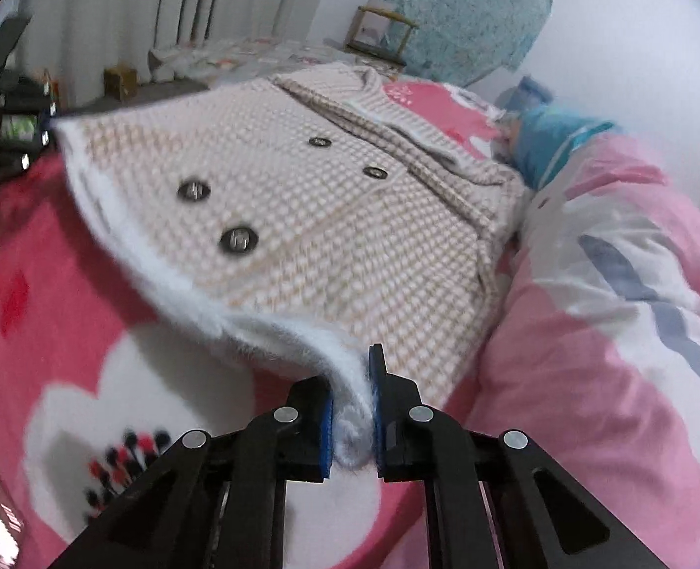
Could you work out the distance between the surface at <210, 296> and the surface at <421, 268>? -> approx 7.6 in
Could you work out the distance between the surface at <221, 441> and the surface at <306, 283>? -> approx 6.4 in
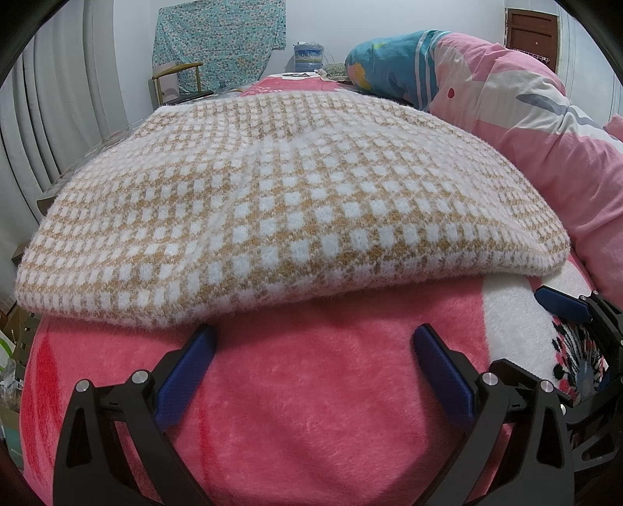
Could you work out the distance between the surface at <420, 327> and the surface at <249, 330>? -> approx 3.2 in
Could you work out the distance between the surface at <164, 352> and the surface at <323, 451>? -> approx 3.4 in
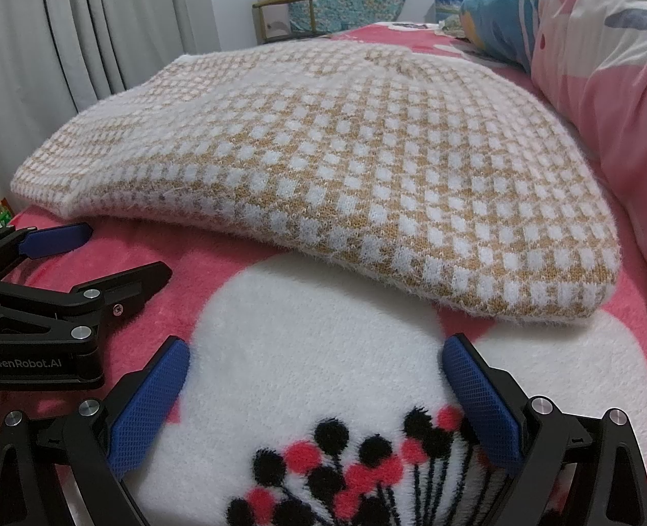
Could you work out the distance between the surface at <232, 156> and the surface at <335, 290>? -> approx 3.1 in
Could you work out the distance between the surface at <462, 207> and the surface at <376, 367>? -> approx 3.2 in
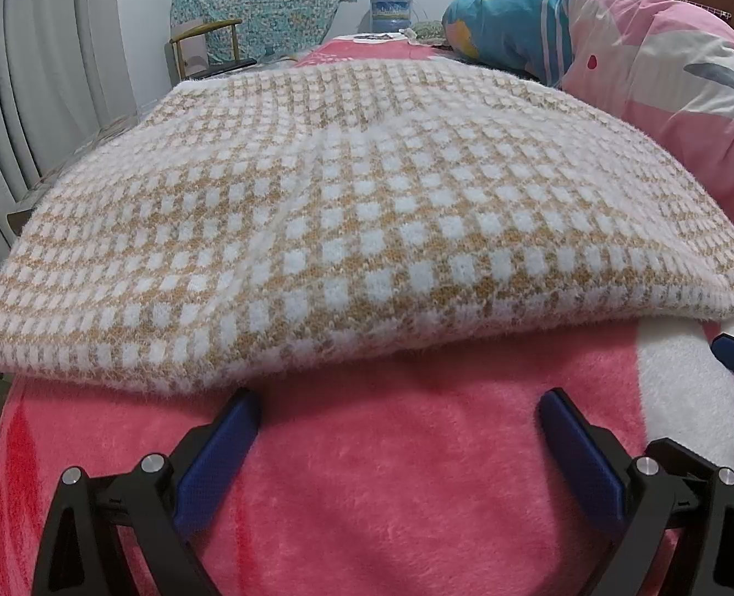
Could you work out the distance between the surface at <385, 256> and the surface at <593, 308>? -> approx 2.8 in
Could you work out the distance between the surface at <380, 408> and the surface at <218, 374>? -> approx 2.1 in
